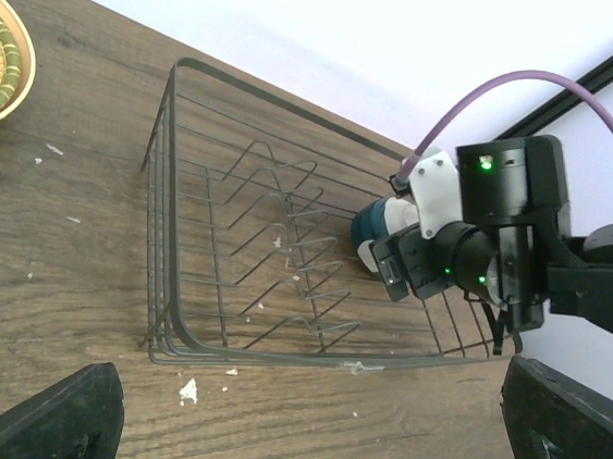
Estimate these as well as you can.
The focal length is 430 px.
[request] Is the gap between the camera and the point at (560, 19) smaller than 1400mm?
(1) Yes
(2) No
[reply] (1) Yes
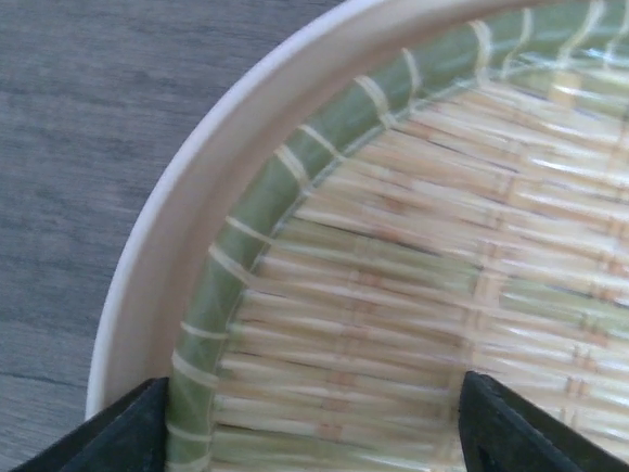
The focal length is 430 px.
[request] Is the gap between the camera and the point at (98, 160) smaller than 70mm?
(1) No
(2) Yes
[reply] (1) No
